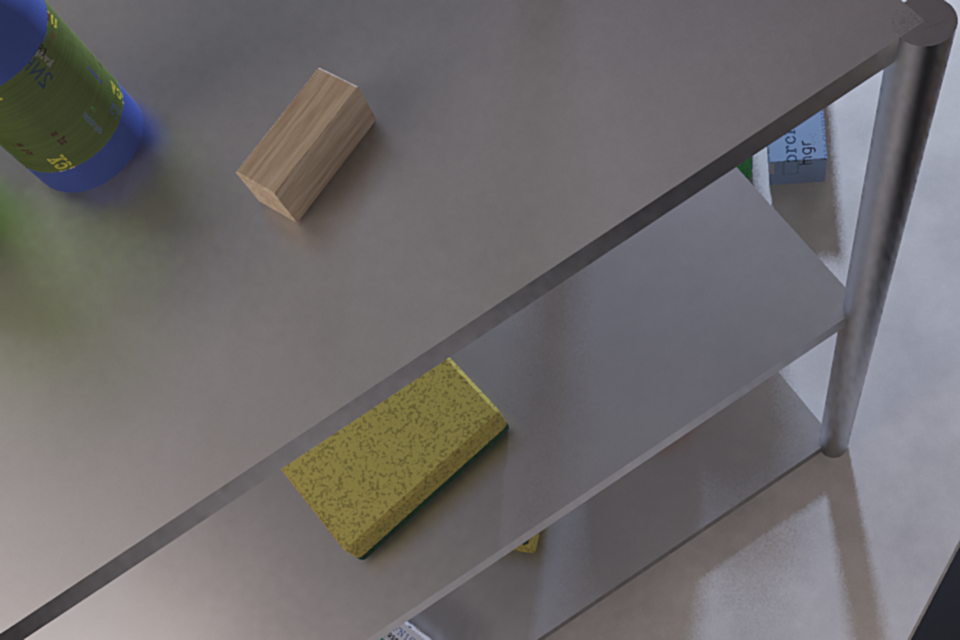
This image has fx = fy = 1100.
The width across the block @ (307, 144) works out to 2.7 cm.
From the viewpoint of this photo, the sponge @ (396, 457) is 57.5 cm away.
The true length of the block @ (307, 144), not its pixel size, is 5.2 cm.
